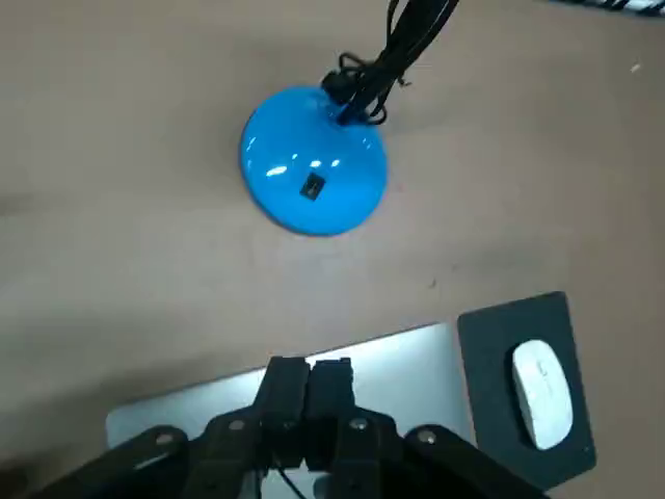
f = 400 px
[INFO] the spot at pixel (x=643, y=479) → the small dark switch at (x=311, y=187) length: 54.5 cm
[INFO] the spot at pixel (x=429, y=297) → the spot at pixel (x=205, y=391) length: 22.7 cm
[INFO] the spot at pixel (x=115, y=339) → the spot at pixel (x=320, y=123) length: 24.8 cm
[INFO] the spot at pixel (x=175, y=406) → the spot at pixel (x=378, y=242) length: 22.6 cm
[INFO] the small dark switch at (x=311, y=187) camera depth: 33.8 cm
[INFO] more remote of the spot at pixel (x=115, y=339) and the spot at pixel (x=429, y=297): the spot at pixel (x=429, y=297)
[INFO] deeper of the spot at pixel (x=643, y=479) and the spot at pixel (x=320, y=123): the spot at pixel (x=643, y=479)
